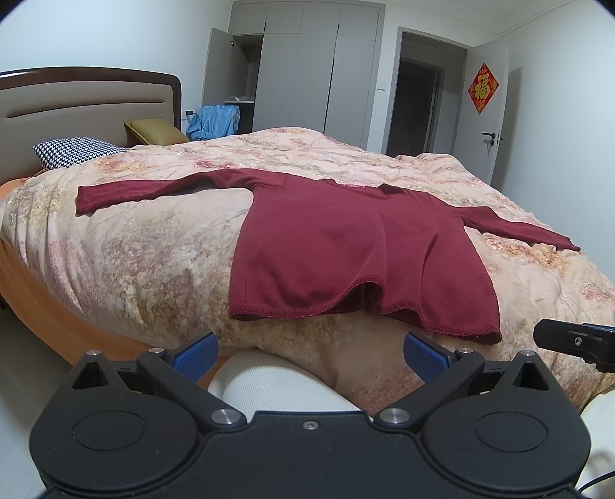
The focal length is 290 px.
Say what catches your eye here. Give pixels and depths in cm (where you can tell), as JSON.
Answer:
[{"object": "open doorway", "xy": [415, 108], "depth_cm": 395.3}, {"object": "white knee", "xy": [277, 388], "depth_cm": 25.6}, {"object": "padded headboard", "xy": [77, 108]}, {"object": "floral peach quilt", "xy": [154, 250], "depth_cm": 35.4}, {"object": "houndstooth pillow", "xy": [75, 152], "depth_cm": 85.4}, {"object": "olive cushion", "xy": [156, 131], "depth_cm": 156.9}]

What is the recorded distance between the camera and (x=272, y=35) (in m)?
2.500

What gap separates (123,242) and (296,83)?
3096 mm

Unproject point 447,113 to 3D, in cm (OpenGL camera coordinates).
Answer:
(208.6, 232.1, -358.8)

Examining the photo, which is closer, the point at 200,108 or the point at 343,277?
the point at 343,277

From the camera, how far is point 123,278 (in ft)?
1.083

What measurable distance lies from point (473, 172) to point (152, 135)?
2759mm

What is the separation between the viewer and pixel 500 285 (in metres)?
0.349

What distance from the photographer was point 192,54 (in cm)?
213.1

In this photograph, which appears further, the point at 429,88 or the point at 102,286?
the point at 429,88

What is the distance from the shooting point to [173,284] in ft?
1.060

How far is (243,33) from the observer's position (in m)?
2.521

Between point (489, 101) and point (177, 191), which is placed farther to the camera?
point (489, 101)

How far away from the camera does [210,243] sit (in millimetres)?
356

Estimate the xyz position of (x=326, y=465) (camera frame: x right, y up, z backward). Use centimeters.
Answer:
(0.3, -3.8, -4.5)

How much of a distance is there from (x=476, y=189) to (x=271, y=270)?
3.277 ft

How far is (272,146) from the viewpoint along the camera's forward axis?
4.847 ft

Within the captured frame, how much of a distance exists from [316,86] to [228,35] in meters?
1.343
